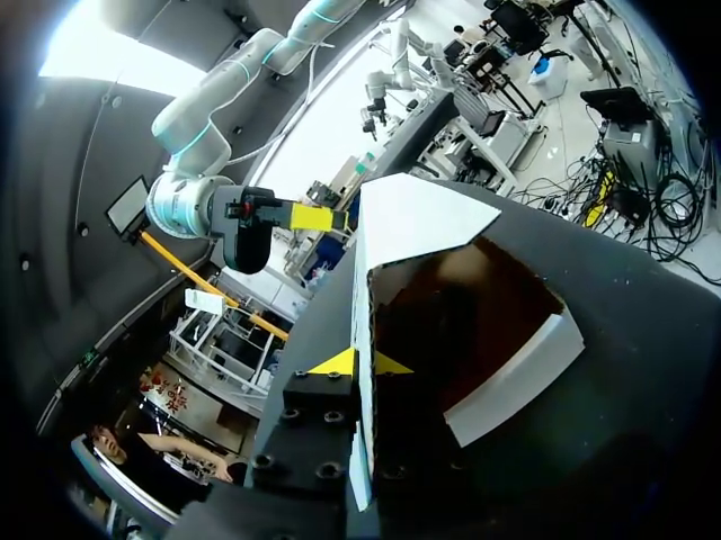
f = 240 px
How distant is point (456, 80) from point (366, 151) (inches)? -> Around 125.3 inches, point to point.
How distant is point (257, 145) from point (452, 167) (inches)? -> Around 148.6 inches, point to point.
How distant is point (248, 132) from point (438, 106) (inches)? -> Around 167.9 inches, point to point.
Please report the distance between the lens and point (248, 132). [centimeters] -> Estimated at 384.6 centimeters.
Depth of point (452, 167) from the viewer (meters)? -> It's 2.209 meters away.
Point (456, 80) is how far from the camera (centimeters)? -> I'd say 133.0 centimeters.
